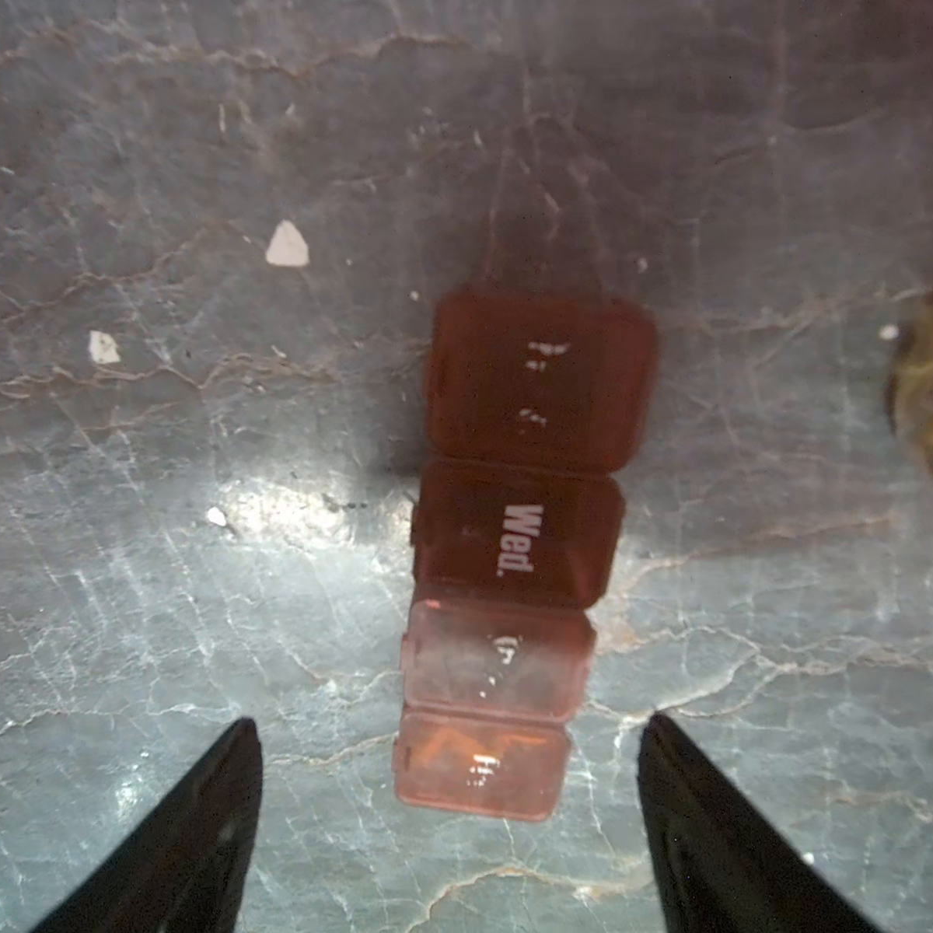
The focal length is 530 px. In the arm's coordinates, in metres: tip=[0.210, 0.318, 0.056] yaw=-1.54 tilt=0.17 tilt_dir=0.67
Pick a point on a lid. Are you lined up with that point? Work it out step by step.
Lid: at (539, 364)
Going straight down, the gripper lands at: (448, 667)
Error right in the picture ≈ 0.016 m
Error up in the picture ≈ 0.063 m
Picture right, in the arm's axes = (cos(yaw), sin(yaw)) = (cos(-1.54), sin(-1.54)) = (0.031, -1.000)
Picture up, in the arm's axes = (-sin(yaw), cos(yaw)) = (1.000, 0.031)
Move = error right * picture right + error up * picture up = 0.016 * (0.031, -1.000) + 0.063 * (1.000, 0.031) = (0.063, -0.014) m
Goal = tip + move = (0.210, 0.318) + (0.063, -0.014) = (0.273, 0.304) m
Length of the move = sqrt(0.063^2 + (-0.014)^2) = 0.065 m
Lined up (within 0.02 m)? 0.065 >= 0.02, so no
